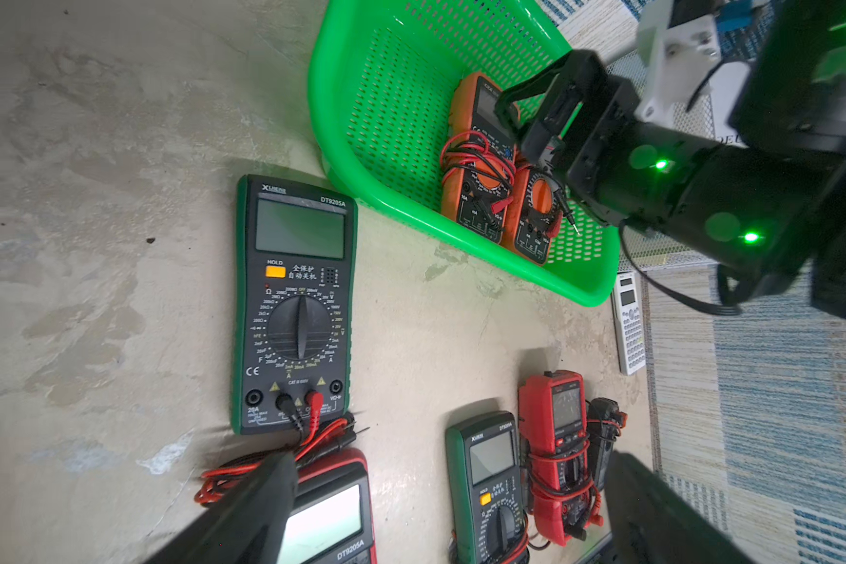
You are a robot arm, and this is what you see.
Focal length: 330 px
The dark green multimeter sits 23 centimeters from the camera.
Measured against the claw, the dark green multimeter lies left.
